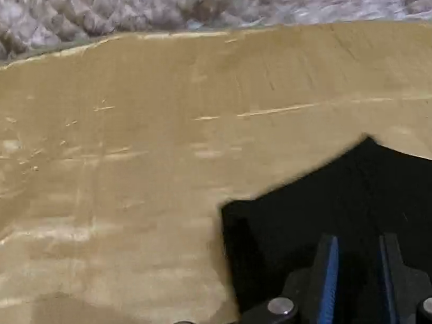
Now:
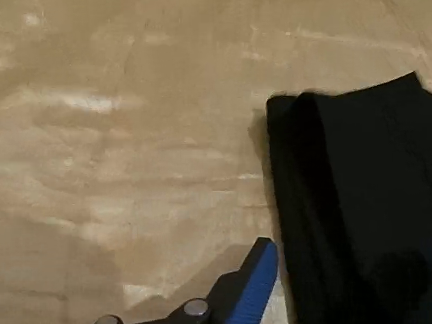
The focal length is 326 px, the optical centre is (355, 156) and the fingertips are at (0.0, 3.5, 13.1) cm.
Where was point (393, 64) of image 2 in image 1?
[356, 120]
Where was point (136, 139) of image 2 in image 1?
[114, 264]
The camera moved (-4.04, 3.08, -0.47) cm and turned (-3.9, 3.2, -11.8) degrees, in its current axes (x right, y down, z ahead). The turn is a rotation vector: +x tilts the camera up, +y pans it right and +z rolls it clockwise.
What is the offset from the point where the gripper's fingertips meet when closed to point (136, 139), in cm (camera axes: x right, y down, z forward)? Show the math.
Same point in image 1: (114, 264)
Lens distortion: too large to triangulate
Estimated depth ≈ 14.0 cm
Right of the camera ≈ -11.2 cm
Down from the camera ≈ -0.9 cm
Offset = (right, down, depth) - fingertips = (-11.2, -0.9, 14.0) - (0.0, 3.5, 13.1) = (-11.2, -4.4, 0.9) cm
Between the fingers? no
